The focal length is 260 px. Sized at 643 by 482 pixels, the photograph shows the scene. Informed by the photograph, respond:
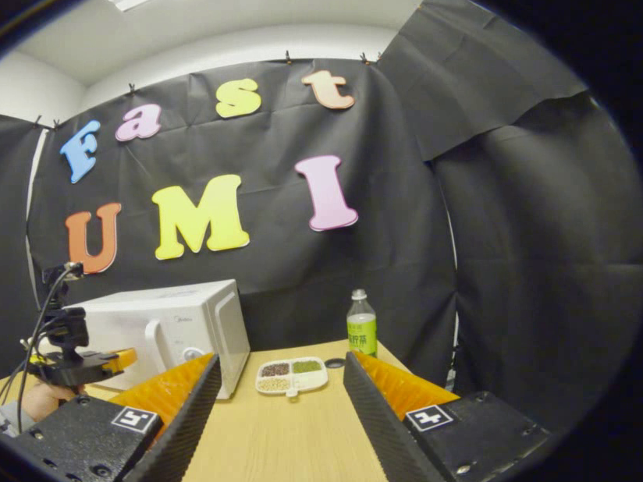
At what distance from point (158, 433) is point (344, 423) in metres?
0.380

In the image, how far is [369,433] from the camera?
83 mm

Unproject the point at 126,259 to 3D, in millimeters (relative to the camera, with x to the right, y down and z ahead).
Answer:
(-718, 66, 724)

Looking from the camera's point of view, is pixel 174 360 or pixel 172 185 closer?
pixel 174 360

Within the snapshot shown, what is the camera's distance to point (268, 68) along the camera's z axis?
909mm

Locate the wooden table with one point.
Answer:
(271,456)

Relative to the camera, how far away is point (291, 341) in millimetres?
792

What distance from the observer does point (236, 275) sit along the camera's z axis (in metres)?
0.789

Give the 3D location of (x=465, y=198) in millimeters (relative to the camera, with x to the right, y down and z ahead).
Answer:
(513, -174, 769)

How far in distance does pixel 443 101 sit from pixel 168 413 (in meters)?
1.061

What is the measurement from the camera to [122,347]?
1.118 ft

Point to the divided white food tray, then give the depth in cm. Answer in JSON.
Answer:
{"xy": [292, 376], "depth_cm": 48.3}

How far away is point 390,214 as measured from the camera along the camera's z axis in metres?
0.893

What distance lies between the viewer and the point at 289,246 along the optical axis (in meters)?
0.816

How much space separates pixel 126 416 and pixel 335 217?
81.5 centimetres

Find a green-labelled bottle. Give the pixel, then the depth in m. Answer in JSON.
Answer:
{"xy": [361, 333], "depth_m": 0.479}

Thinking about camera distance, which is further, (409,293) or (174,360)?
(409,293)

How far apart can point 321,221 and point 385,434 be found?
780mm

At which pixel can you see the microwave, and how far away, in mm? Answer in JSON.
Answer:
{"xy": [177, 327], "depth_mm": 365}

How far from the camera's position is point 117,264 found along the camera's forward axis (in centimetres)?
71.3

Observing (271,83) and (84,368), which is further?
(271,83)
